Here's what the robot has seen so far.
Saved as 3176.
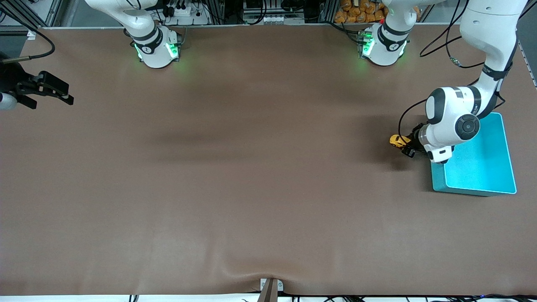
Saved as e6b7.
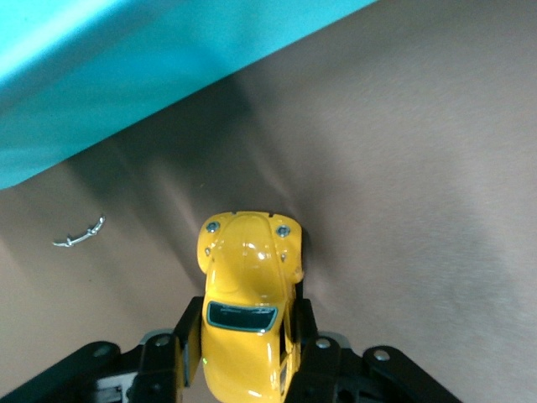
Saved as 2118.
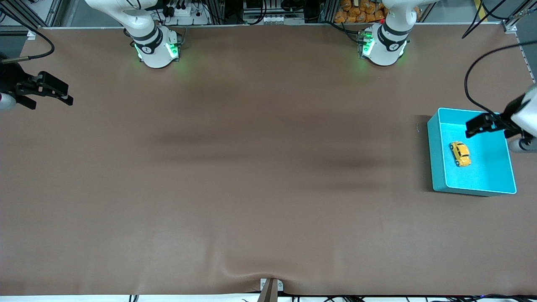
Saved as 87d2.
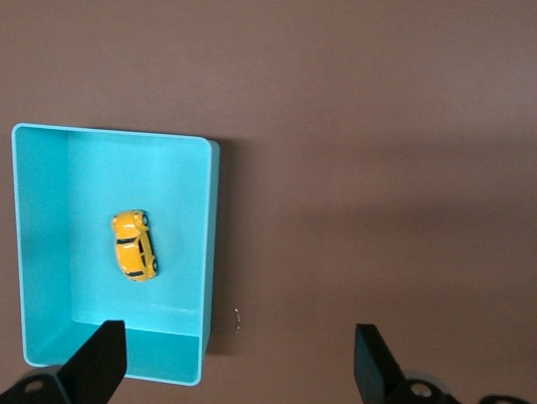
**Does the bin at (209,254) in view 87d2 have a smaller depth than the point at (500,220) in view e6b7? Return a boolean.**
false

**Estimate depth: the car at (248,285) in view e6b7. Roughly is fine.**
0.14 m

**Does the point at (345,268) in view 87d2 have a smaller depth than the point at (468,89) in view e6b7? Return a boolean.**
false

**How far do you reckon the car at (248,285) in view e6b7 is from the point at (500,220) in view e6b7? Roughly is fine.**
0.11 m

